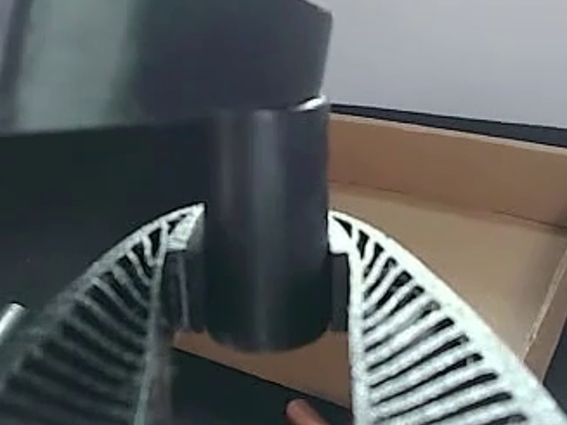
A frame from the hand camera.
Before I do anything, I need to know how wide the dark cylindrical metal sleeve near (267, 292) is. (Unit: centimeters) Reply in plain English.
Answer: It measures about 1.8 centimetres.
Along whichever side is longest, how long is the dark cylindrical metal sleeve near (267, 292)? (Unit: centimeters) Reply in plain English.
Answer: Roughly 3.7 centimetres at its longest.
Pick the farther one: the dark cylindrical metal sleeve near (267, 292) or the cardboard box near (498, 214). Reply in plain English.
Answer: I'd go with the cardboard box.
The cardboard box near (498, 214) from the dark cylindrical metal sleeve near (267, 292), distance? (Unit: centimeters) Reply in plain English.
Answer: roughly 30.6 centimetres
